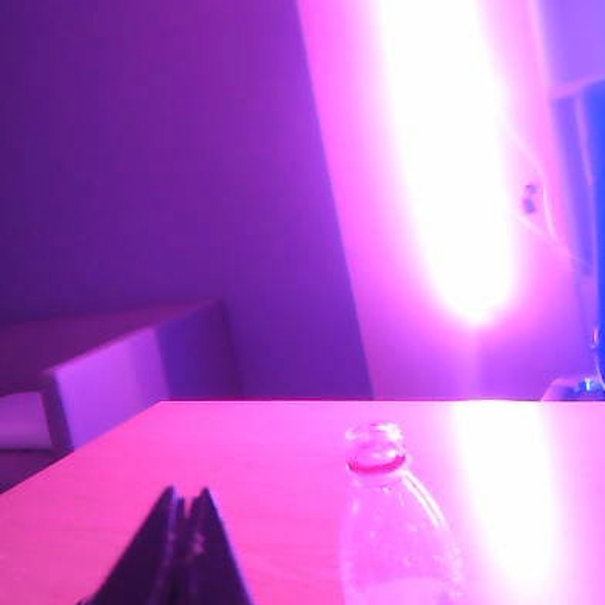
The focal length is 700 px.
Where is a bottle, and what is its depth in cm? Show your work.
Pixel: (398, 554)
Opposite edges: (344, 520), (443, 520)
Apparent size = 443 - 344 = 99 px
Actual size ~ 5.3 cm
Distance = focal length * actual size / apparent size = 700 * 5.3 / 99 = 37.5 cm
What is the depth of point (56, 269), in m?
2.96
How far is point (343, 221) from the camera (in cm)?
180.9
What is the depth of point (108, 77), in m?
2.64
